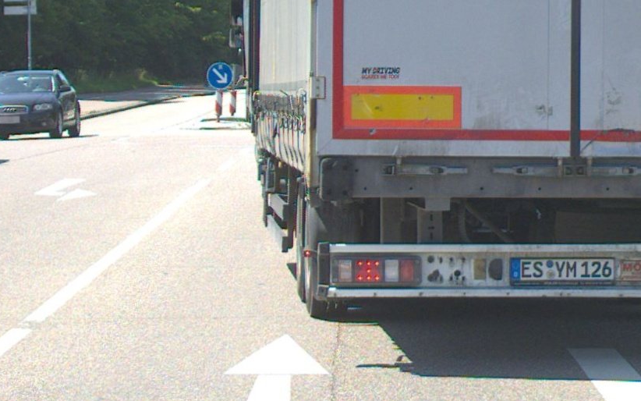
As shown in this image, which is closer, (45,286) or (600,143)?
(600,143)

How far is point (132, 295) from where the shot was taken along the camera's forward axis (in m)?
17.0

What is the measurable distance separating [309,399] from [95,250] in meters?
9.13

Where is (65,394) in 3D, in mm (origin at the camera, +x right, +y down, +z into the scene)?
(-1132, 856, 11964)

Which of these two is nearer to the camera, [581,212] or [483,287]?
[483,287]

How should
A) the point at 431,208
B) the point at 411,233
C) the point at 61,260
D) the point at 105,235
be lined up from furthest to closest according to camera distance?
the point at 105,235 → the point at 61,260 → the point at 411,233 → the point at 431,208

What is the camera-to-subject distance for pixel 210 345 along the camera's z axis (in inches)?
554

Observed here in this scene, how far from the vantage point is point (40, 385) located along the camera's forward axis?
40.1ft

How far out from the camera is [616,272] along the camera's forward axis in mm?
12667

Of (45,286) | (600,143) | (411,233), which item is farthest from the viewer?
(45,286)

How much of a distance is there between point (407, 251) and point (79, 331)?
186cm

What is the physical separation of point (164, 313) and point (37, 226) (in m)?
7.66

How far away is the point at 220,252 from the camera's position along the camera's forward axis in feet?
67.7

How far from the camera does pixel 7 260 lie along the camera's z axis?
19620 mm

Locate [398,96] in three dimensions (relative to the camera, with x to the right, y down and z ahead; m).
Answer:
(0.36, -0.48, 12.31)

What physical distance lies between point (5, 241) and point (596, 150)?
9716 millimetres

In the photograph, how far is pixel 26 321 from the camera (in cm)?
1520

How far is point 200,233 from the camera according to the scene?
75.1ft

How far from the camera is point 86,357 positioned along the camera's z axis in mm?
13430

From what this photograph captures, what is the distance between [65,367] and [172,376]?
0.73 metres

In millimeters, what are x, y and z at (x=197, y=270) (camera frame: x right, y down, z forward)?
(-873, 491, 19053)

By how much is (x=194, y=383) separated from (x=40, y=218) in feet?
40.6

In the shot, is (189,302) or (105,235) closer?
(189,302)
